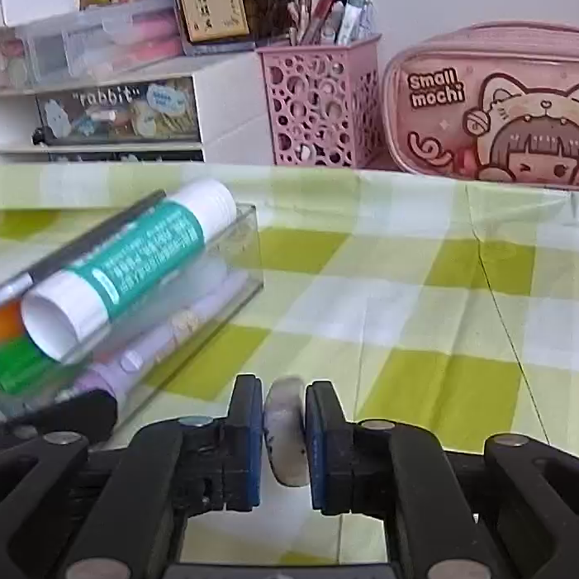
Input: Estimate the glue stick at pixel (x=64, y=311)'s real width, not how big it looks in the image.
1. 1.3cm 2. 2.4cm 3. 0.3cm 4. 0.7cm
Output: 2
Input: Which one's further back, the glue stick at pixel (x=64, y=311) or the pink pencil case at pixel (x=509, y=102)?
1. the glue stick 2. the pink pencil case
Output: 2
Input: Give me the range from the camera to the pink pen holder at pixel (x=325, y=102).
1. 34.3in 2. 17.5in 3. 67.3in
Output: 2
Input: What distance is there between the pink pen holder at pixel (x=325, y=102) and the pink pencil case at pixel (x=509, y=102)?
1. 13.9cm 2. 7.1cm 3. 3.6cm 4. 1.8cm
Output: 1
